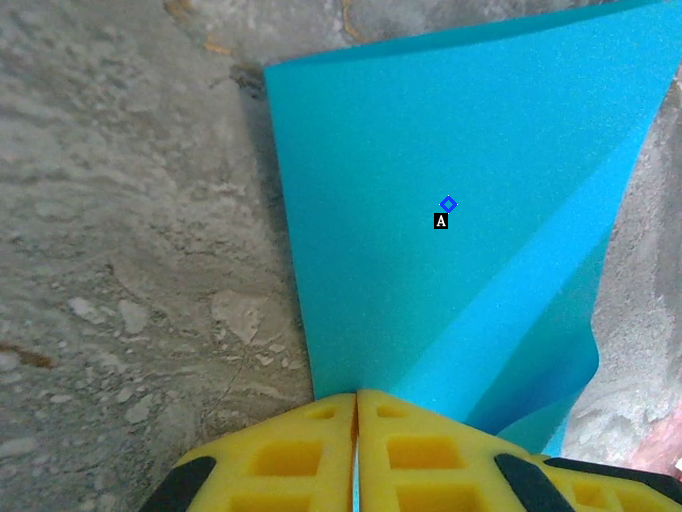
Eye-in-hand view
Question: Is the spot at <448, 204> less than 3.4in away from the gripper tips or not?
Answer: yes

